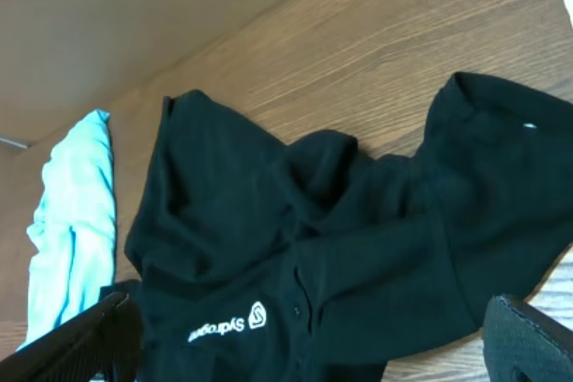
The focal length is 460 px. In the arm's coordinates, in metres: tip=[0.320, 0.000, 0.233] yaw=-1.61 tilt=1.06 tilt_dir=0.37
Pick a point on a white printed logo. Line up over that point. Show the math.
White printed logo: at (225, 327)
Going straight down, the gripper lands at: (548, 373)
Offset right in the picture: about -0.262 m
Offset up in the picture: about 0.044 m
Picture right, in the arm's axes = (cos(yaw), sin(yaw)) = (cos(-1.61), sin(-1.61)) = (-0.039, -0.999)
Picture up, in the arm's axes = (-sin(yaw), cos(yaw)) = (0.999, -0.039)
Move = offset right * picture right + offset up * picture up = -0.262 * (-0.039, -0.999) + 0.044 * (0.999, -0.039) = (0.054, 0.260) m
New position = tip + move = (0.320, 0.000) + (0.054, 0.260) = (0.374, 0.260) m
Length of the move = sqrt(0.054^2 + 0.260^2) = 0.266 m
Already lined up (within 0.02 m)? 0.266 >= 0.02, so no
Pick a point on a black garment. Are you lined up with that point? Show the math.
Black garment: at (307, 236)
Going straight down, the gripper lands at: (548, 373)
Offset right in the picture: about -0.139 m
Offset up in the picture: about 0.096 m
Picture right, in the arm's axes = (cos(yaw), sin(yaw)) = (cos(-1.61), sin(-1.61)) = (-0.039, -0.999)
Picture up, in the arm's axes = (-sin(yaw), cos(yaw)) = (0.999, -0.039)
Move = offset right * picture right + offset up * picture up = -0.139 * (-0.039, -0.999) + 0.096 * (0.999, -0.039) = (0.101, 0.135) m
New position = tip + move = (0.320, 0.000) + (0.101, 0.135) = (0.421, 0.135) m
Length of the move = sqrt(0.101^2 + 0.135^2) = 0.169 m
Lined up (within 0.02 m)? 0.169 >= 0.02, so no
